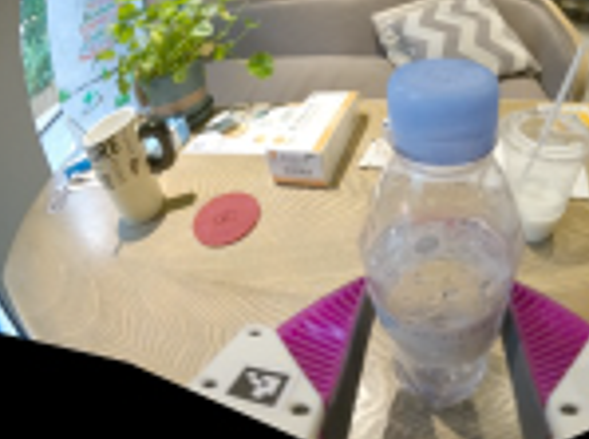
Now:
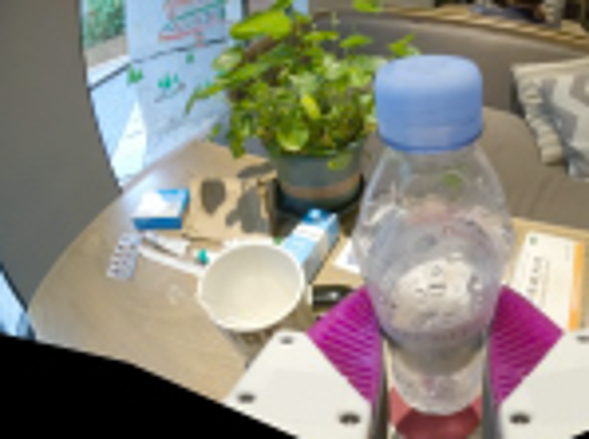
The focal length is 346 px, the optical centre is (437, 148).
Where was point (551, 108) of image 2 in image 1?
[405, 41]
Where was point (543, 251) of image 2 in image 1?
[319, 100]
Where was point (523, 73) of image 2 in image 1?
[381, 18]
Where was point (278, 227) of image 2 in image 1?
hidden
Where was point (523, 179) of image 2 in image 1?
hidden
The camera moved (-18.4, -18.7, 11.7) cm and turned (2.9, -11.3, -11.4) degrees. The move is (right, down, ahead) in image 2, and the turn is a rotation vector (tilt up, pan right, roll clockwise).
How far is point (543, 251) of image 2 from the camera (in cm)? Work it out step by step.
Match in image 1: (319, 100)
Lens distortion: too large to triangulate
Estimated depth ≈ 38.0 cm
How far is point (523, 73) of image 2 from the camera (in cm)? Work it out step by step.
Match in image 1: (381, 18)
Lens distortion: too large to triangulate
Estimated depth ≈ 123.3 cm
